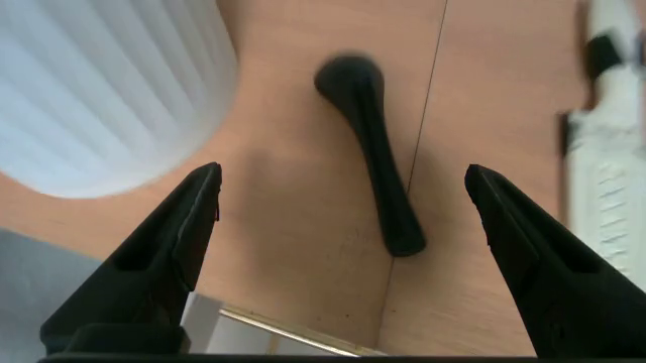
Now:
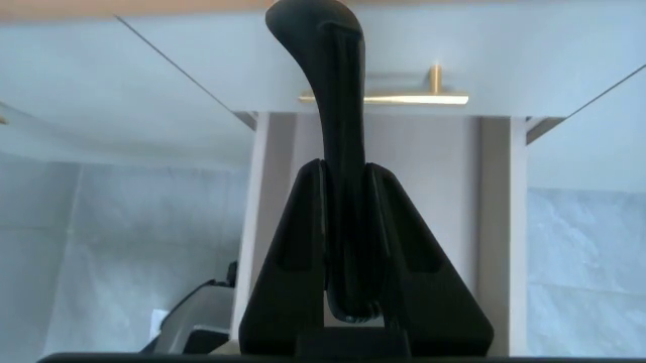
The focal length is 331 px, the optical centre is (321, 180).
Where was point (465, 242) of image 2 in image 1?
out of view
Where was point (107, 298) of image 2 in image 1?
out of view
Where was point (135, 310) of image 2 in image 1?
out of view
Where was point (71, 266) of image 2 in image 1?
out of view
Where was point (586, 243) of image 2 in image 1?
out of view
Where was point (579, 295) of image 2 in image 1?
out of view
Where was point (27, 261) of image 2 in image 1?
out of view
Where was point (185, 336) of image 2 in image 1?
out of view
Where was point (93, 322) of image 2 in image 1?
out of view
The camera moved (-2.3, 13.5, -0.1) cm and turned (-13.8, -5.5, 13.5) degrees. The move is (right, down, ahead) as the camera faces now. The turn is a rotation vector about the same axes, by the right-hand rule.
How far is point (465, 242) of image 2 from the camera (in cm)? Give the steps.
In image 1: out of view, so can't triangulate
Depth ≈ 51.6 cm
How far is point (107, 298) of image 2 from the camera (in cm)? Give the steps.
In image 1: out of view, so can't triangulate
Depth ≈ 104.6 cm
